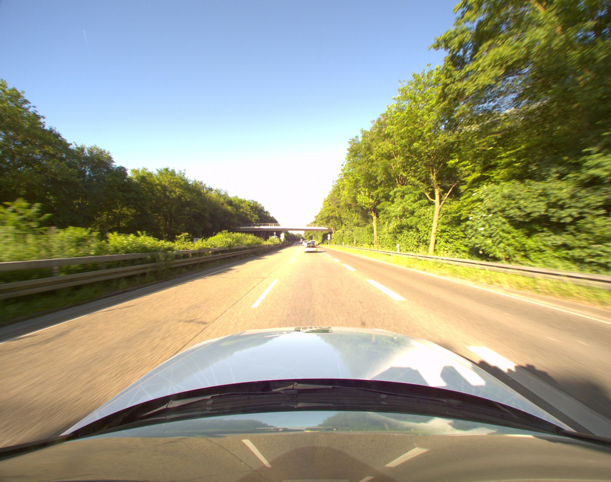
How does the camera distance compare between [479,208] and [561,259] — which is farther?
[479,208]

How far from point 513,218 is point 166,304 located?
13412 millimetres

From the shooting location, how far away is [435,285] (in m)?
7.88

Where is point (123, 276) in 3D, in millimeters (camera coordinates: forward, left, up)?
(7527, 6148, -1205)

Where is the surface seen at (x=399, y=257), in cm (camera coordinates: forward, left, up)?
(1481, -582, -114)

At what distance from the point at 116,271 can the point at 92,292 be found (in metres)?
1.01

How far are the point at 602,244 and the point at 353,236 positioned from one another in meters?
33.7

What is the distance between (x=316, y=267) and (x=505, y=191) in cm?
1007

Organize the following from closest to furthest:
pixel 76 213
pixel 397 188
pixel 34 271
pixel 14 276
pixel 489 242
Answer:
pixel 14 276 < pixel 34 271 < pixel 489 242 < pixel 397 188 < pixel 76 213

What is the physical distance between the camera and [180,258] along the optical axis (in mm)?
12124

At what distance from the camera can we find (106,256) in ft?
25.5

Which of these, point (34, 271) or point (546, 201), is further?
point (546, 201)

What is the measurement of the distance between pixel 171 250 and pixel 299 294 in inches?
289

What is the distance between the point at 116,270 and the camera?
730 centimetres

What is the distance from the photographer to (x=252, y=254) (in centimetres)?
2473

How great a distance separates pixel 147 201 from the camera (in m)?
34.4

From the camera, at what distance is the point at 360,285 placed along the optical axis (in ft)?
26.1

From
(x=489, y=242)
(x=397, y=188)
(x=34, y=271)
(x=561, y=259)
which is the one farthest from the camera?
(x=397, y=188)

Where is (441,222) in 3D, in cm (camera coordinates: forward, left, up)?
(1617, -930, 117)

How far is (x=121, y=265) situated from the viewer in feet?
26.7

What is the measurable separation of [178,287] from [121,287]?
1.60 m

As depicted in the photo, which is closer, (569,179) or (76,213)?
(569,179)

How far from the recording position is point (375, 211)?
29.1m
